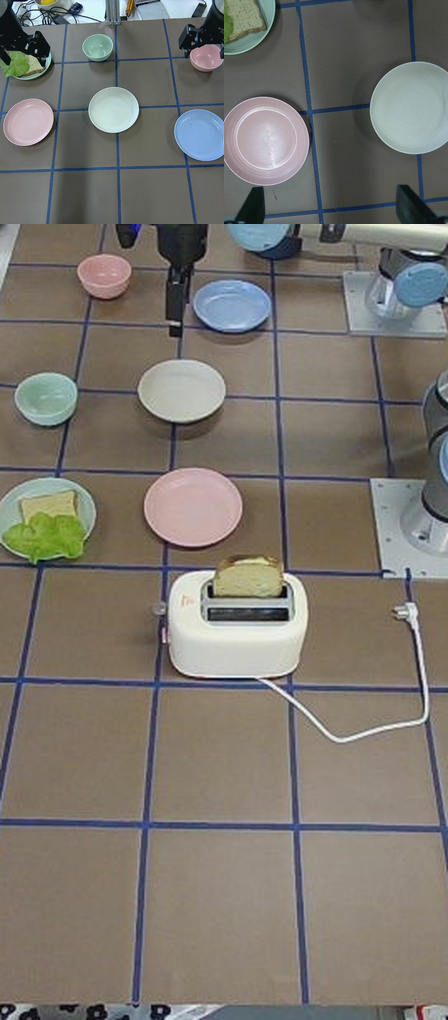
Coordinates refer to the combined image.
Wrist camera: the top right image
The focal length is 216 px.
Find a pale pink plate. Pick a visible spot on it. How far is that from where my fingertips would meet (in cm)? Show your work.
Where the fingertips would meet: at (328, 190), depth: about 16.0 cm
Pale pink plate: at (264, 140), depth: about 50.5 cm
Forward = object depth - fingertip depth = 50.5 - 16.0 = 34.5 cm
Right of the fingertips: about -12.3 cm
Down from the fingertips: about 0.7 cm
Distance = sqrt(forward^2 + right^2 + down^2) = sqrt(34.5^2 + (-12.3)^2 + 0.7^2) = 36.6 cm
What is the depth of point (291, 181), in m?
0.515
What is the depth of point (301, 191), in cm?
51.7
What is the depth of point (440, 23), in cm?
47.9
